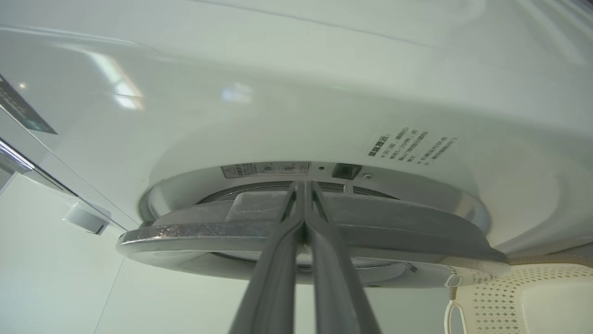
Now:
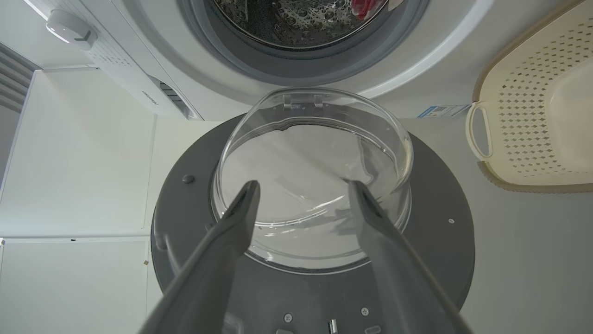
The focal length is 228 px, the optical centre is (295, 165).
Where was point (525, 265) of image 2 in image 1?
out of view
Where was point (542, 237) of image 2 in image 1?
out of view
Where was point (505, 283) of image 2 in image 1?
out of view
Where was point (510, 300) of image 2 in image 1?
out of view
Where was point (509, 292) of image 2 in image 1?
out of view
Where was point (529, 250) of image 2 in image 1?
out of view
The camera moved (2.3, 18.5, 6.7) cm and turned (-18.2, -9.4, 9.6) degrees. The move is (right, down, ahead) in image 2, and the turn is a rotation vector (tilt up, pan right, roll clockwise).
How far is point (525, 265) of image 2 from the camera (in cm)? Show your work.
Same point in image 1: out of view, so can't triangulate
Depth by eye ≈ 44.8 cm
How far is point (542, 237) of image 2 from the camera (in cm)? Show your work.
Same point in image 1: out of view, so can't triangulate
Depth by eye ≈ 41.8 cm
